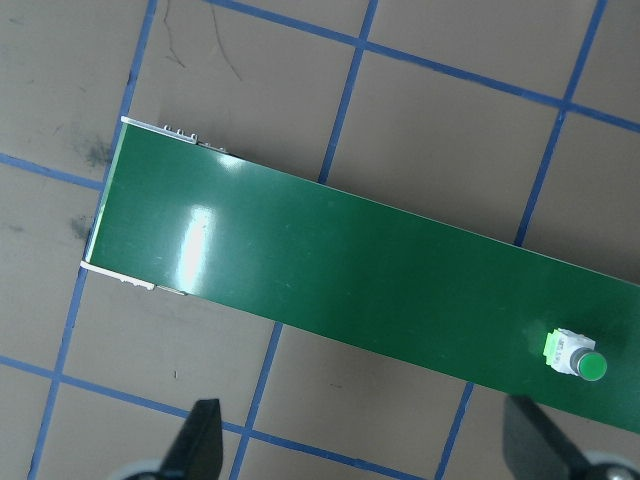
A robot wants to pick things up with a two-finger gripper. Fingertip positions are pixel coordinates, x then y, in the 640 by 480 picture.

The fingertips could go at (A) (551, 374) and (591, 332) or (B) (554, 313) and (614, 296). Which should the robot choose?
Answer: A

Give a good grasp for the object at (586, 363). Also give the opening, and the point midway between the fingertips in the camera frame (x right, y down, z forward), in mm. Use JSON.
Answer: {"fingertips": [[552, 379], [588, 326]], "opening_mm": 65, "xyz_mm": [245, 116, 462]}

